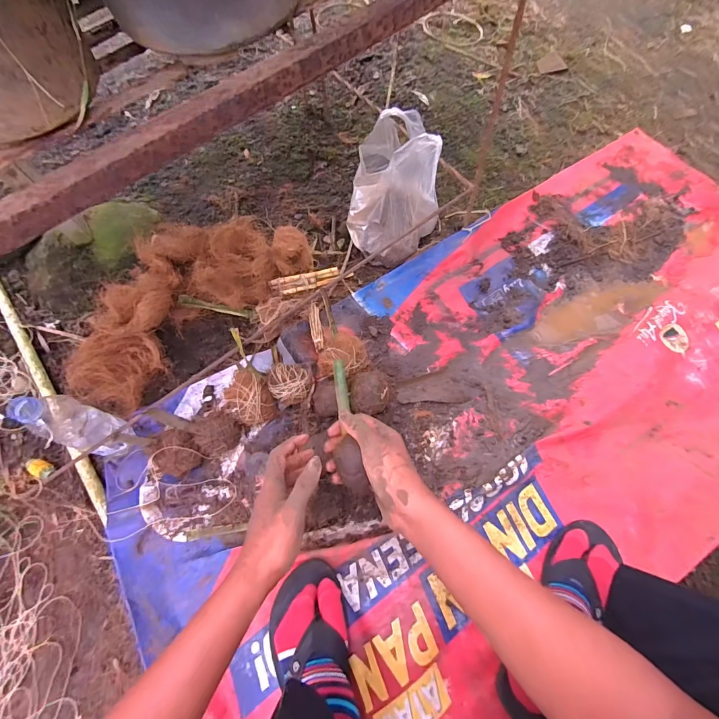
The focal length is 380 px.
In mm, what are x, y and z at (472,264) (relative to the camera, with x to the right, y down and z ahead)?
(238, -201, 795)

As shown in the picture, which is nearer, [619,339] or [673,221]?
[619,339]

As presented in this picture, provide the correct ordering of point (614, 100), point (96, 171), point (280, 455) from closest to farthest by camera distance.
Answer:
point (96, 171)
point (280, 455)
point (614, 100)

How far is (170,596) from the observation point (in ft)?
1.95

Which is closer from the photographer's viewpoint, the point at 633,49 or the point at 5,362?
the point at 5,362

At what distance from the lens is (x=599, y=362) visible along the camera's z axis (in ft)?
2.37

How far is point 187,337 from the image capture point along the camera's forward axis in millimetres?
767

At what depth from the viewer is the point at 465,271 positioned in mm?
791

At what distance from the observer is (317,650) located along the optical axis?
52.1cm

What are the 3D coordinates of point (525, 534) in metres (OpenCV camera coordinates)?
(0.273, 0.287, 0.619)

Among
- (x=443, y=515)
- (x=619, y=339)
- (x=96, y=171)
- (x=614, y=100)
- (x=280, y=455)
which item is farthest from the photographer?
(x=614, y=100)

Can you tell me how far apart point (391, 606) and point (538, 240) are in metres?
0.78

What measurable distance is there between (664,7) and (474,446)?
162.9cm

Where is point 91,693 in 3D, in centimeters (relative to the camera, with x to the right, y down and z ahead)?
(-40.0, 49.7, 56.6)

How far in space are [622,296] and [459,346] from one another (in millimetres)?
365

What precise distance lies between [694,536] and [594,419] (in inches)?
8.62

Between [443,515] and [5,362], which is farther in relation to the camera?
[5,362]

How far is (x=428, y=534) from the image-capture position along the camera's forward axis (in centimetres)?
37.1

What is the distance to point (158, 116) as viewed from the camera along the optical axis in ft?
1.02

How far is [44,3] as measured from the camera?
26.3 centimetres

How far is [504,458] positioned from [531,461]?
45 mm

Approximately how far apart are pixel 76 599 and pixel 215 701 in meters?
0.29

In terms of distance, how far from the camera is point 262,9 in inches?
11.81
